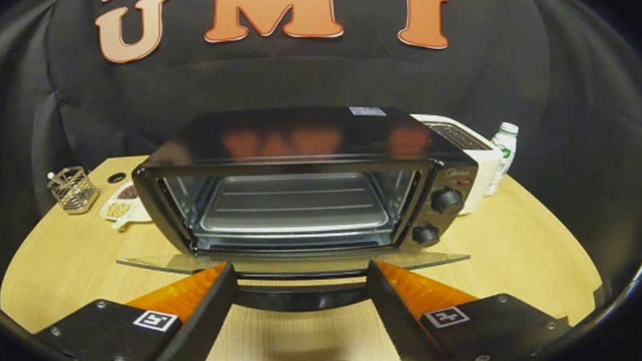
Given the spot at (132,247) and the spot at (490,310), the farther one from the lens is the spot at (132,247).
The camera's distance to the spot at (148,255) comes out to 326 millimeters.
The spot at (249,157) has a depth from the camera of 248 millimeters.
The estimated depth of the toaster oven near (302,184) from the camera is 428 millimeters.
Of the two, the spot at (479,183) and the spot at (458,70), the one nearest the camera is the spot at (479,183).
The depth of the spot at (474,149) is 403 millimeters.
